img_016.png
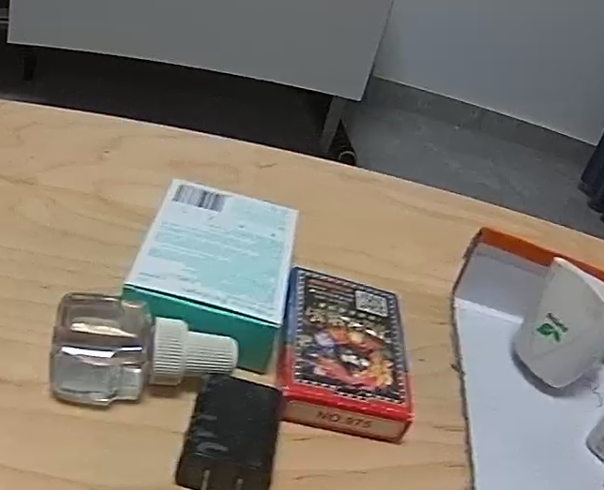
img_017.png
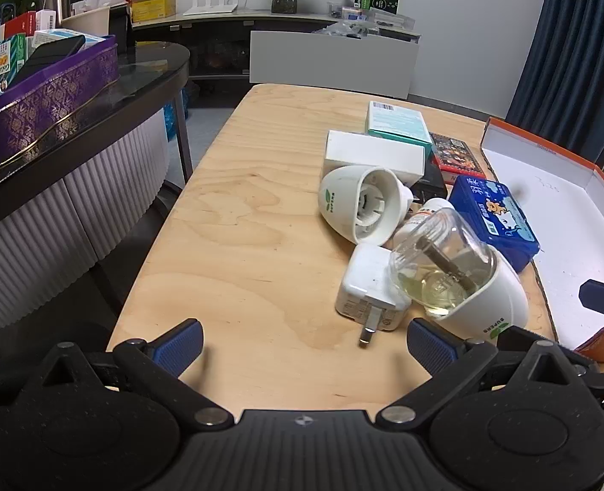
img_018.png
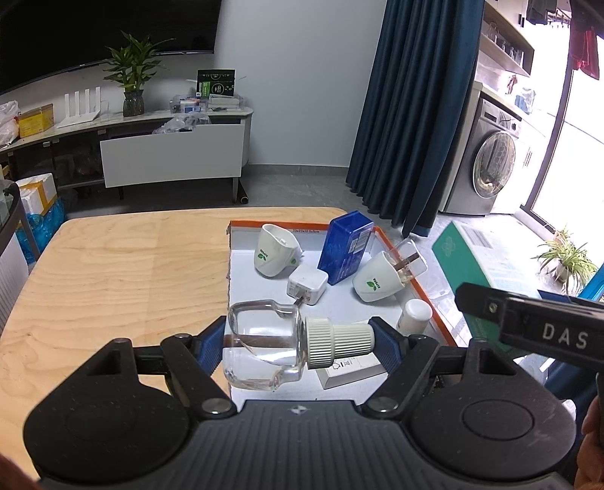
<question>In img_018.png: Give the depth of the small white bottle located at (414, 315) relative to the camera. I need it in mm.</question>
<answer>Its depth is about 273mm.</answer>
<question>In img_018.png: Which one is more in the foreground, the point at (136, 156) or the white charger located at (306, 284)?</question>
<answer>The white charger located at (306, 284) is closer.</answer>
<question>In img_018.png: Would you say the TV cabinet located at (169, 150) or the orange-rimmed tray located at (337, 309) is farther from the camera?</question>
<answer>That's the TV cabinet.</answer>
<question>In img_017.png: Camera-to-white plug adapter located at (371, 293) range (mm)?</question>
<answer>173mm or so.</answer>
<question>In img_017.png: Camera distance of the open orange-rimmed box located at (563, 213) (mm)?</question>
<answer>Somewhere near 304mm.</answer>
